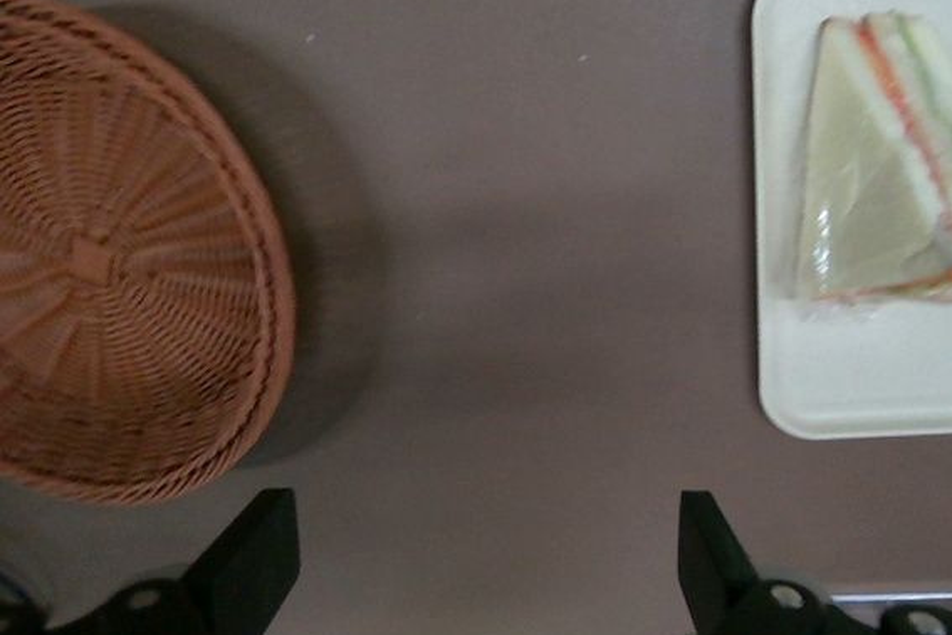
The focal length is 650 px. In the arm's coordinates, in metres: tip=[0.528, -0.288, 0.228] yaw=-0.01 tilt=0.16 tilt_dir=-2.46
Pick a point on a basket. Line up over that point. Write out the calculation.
Basket: pixel (146, 291)
Spot straight below the gripper: (566, 277)
Offset right in the image ≈ -0.260 m
Offset up in the image ≈ -0.010 m
Image right, in the arm's axes = (cos(yaw), sin(yaw)) = (cos(-0.01), sin(-0.01)) = (1.000, -0.010)
Image up, in the arm's axes = (-sin(yaw), cos(yaw)) = (0.010, 1.000)
Move = offset right × image right + offset up × image up = -0.260 × (1.000, -0.010) + (-0.010) × (0.010, 1.000) = (-0.260, -0.007) m
New position = tip + move = (0.528, -0.288) + (-0.260, -0.007) = (0.268, -0.295) m
Distance to move = √((-0.260)² + (-0.007)²) = 0.260 m
Lined up to begin with (within 0.02 m)? 0.260 ≥ 0.02, so no
